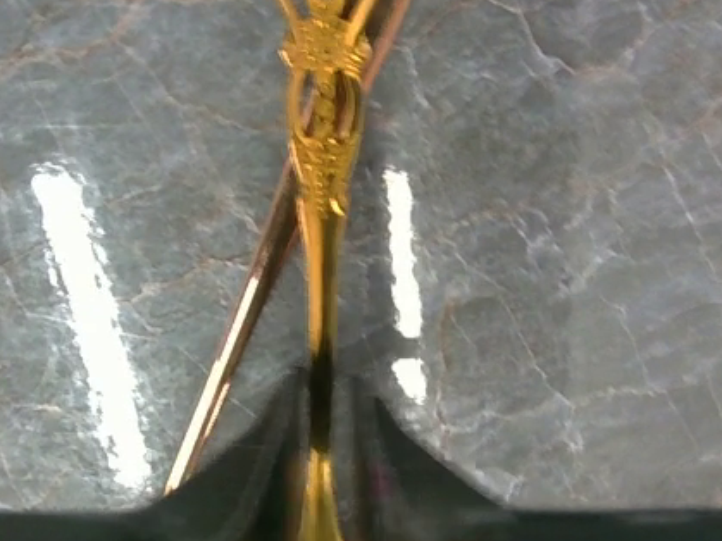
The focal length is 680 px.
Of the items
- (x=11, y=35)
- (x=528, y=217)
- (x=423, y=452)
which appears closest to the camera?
(x=423, y=452)

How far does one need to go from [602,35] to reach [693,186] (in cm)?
4.0

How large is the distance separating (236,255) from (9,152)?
0.05 m

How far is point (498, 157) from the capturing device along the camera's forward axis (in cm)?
14.4

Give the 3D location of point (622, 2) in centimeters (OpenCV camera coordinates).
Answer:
(5.2, -5.3, 13.7)

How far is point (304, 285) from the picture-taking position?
0.15 meters

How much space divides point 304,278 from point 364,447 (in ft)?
0.17

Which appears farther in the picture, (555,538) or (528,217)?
(528,217)

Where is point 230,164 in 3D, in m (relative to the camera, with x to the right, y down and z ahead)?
(-0.027, -0.022, 0.139)

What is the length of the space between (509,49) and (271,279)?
0.07 meters

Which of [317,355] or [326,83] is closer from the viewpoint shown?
[326,83]

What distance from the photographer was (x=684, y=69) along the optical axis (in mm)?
142

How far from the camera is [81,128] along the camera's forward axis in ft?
0.44

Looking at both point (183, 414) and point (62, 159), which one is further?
point (183, 414)

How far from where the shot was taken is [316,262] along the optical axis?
0.14 metres

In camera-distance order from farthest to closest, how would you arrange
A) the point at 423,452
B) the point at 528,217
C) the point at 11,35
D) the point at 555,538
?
the point at 528,217 → the point at 11,35 → the point at 423,452 → the point at 555,538

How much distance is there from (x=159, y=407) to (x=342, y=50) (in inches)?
3.52

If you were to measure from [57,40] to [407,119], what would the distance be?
0.230 ft

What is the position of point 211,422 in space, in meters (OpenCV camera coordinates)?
(-0.036, 0.036, 0.158)

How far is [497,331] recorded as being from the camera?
0.16m

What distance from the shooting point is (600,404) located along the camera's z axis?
0.17m

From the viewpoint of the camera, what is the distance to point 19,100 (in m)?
0.13

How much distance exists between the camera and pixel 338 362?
155mm
